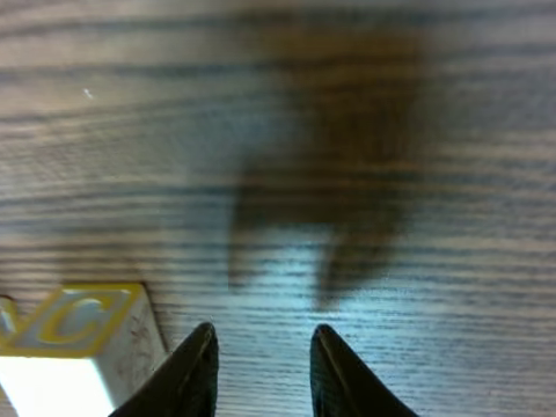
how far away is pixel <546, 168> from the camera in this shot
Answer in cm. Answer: roughly 8.3 cm
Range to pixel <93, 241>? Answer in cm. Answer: roughly 10.5 cm
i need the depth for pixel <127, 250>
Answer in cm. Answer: roughly 10.5 cm
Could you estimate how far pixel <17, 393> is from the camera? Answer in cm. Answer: roughly 9.1 cm
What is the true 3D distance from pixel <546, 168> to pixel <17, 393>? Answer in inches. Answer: roughly 5.3 in
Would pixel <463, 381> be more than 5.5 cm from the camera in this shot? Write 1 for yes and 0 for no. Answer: 1
